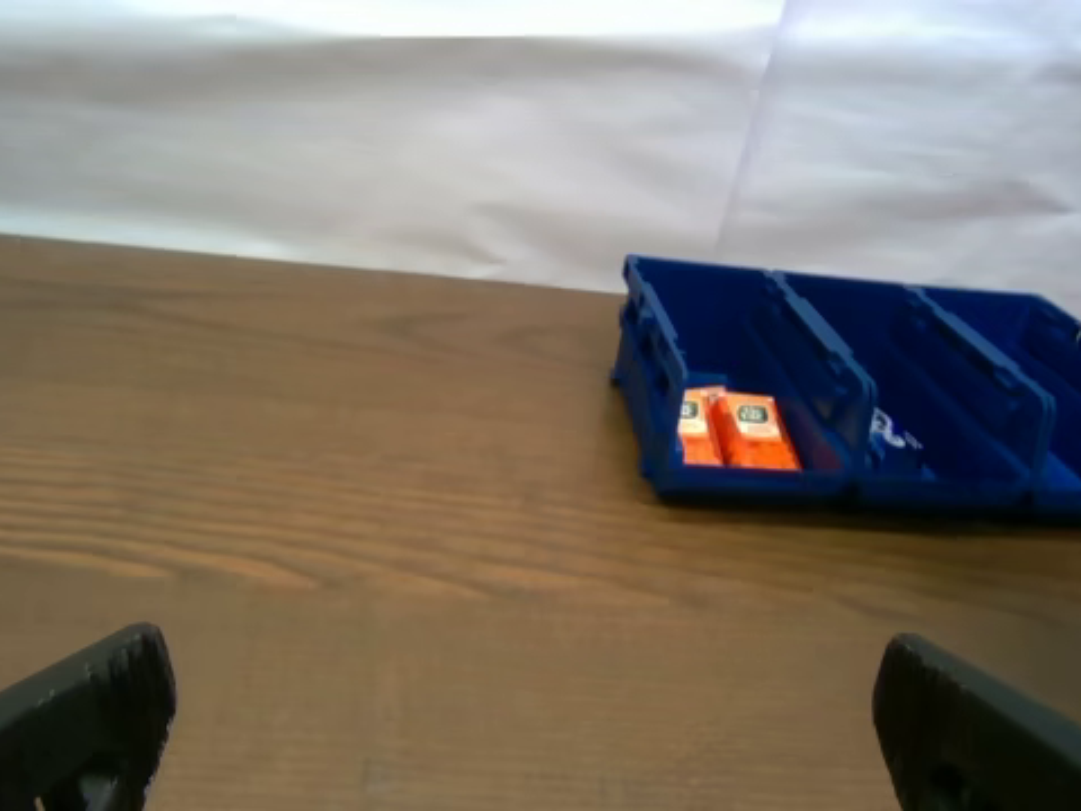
Compared with panning right, does panning the camera left carry more or less chance of the blue plastic three-compartment tray at (x=1028, y=384) blocking the middle of the view? Answer: less
If an object sitting exactly at the photo's centre swapped places with the blue plastic three-compartment tray at (x=1028, y=384), which way would the blue plastic three-compartment tray at (x=1028, y=384) move, left or right? Answer: left
Which way should the wrist camera pan, left or right, to bring the orange plastic mint box at (x=753, y=435) to the middle of the image? Answer: right
